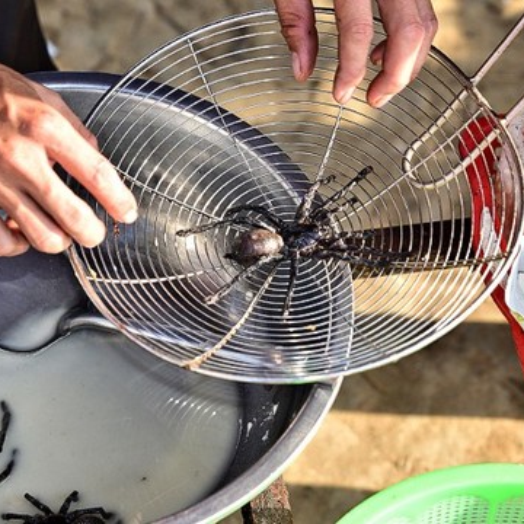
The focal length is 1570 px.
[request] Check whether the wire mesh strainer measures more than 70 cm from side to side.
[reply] nope
